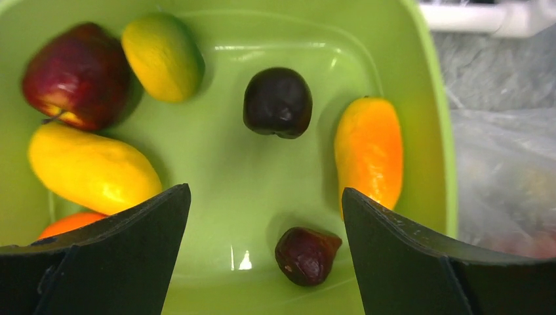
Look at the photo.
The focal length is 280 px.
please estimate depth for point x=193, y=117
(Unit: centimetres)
28.3 centimetres, roughly.
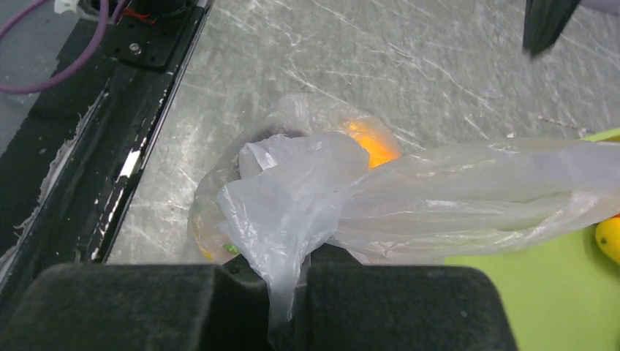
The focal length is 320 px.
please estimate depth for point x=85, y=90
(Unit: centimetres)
34.4 centimetres, roughly.
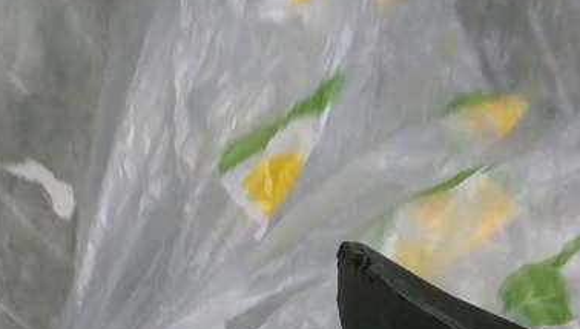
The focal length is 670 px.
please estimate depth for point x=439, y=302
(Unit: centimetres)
11.1 centimetres, roughly.
